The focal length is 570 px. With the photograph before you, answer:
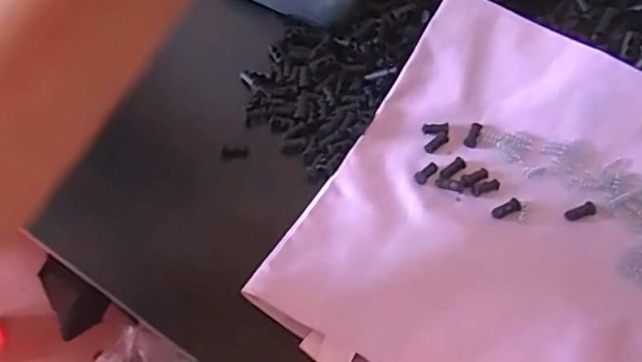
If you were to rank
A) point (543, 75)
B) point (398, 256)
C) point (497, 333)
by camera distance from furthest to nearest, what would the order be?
point (543, 75) → point (398, 256) → point (497, 333)

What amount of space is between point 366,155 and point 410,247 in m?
0.070

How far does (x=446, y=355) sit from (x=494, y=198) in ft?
0.343

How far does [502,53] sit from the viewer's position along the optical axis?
36.6 centimetres

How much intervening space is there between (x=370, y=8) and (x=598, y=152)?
0.179 m

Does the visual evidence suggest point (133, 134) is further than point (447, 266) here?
Yes

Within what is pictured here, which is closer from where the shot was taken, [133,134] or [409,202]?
[409,202]

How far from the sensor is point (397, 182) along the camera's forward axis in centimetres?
34.9

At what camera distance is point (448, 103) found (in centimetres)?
37.0

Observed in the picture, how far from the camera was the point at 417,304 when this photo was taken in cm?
29.6

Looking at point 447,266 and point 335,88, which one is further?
point 335,88

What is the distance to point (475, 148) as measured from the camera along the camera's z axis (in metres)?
0.361

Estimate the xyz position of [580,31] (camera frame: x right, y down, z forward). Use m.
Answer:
(0.168, -0.096, 0.373)

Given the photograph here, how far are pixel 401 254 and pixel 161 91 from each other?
30.3 centimetres

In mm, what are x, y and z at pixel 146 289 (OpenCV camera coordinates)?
(-171, 107, 562)

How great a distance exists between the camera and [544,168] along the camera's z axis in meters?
0.350

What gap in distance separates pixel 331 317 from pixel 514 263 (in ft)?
0.344

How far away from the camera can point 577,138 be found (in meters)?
0.358

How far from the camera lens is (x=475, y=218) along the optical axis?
0.334 metres

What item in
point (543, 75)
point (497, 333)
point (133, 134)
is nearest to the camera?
point (497, 333)

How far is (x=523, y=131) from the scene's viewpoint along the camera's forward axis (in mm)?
364

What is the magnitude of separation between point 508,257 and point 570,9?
0.584ft

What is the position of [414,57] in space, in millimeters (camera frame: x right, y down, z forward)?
(60, -80, 372)
